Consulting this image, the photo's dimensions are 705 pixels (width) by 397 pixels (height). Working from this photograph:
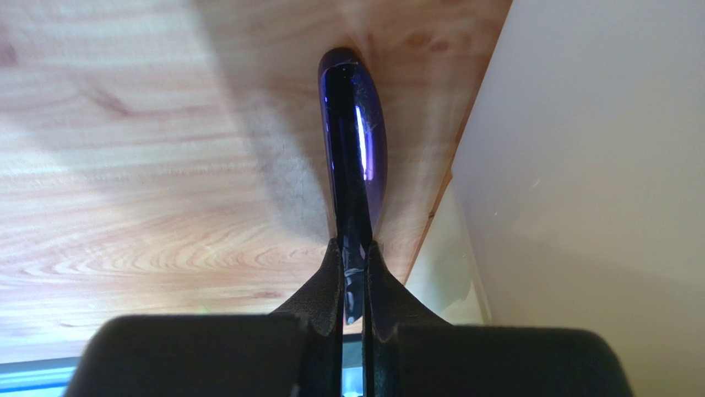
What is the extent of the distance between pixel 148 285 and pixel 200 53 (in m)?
0.146

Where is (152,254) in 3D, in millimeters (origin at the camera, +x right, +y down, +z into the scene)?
(-86, 22, 149)

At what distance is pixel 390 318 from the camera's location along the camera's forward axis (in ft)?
0.238

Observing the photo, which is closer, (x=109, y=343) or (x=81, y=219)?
(x=109, y=343)

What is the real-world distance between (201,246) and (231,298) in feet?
0.220

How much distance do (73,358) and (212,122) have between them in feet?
1.082

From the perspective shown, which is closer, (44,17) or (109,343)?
(109,343)

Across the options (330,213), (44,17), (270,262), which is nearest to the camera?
(44,17)

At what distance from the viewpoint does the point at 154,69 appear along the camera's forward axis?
7.6cm

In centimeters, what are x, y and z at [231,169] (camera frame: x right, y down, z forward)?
(-3.8, -1.0, 10.7)

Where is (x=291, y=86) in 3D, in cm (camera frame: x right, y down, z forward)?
(-1.5, -2.7, 8.3)

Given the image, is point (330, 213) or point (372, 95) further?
point (330, 213)

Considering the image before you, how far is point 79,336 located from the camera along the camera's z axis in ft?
0.799

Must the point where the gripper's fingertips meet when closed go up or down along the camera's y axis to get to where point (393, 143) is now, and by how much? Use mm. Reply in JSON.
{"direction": "up", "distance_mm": 36}

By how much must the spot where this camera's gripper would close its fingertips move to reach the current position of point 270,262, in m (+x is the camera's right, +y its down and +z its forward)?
(-0.040, 0.009, 0.016)

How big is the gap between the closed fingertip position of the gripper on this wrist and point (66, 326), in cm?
20.4

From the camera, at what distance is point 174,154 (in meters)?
0.099

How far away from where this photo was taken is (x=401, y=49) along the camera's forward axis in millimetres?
77

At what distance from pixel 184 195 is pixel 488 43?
98 millimetres

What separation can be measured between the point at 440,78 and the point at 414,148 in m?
0.025

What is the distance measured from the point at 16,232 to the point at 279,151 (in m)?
0.105

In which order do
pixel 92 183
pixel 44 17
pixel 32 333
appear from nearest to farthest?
pixel 44 17, pixel 92 183, pixel 32 333

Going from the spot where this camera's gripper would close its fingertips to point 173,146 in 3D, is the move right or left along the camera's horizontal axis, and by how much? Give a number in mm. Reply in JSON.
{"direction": "left", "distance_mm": 49}

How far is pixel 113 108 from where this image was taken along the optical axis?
0.275 feet

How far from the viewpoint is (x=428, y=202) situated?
13.3 cm

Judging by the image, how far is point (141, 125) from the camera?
89 mm

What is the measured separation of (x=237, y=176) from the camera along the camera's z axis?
4.33 inches
